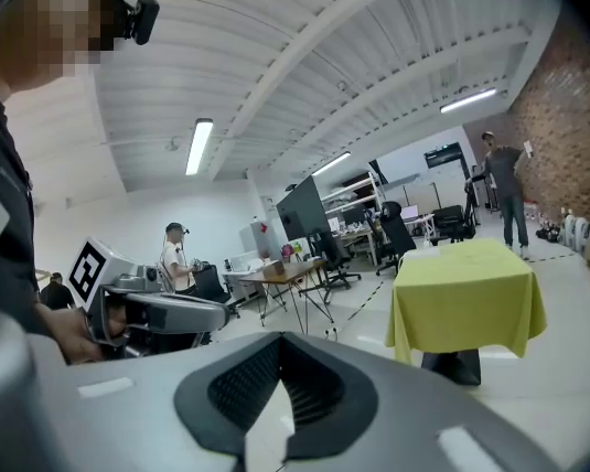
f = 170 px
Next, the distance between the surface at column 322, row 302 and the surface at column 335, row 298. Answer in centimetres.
21.3 centimetres
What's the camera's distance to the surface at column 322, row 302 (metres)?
2.273 metres
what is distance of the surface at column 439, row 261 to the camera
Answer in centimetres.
71.9 centimetres
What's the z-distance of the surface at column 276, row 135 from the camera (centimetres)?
281.7 centimetres
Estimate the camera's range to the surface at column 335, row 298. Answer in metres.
2.318 metres
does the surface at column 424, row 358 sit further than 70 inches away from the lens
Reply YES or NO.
NO
